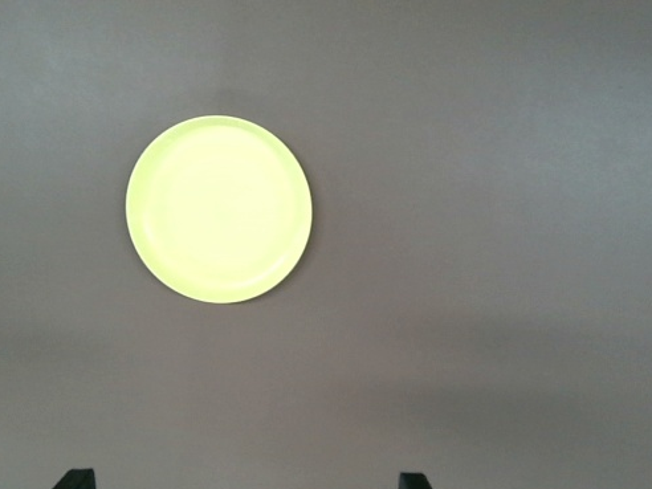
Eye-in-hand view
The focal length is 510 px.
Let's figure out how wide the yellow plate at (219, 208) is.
18.8 centimetres
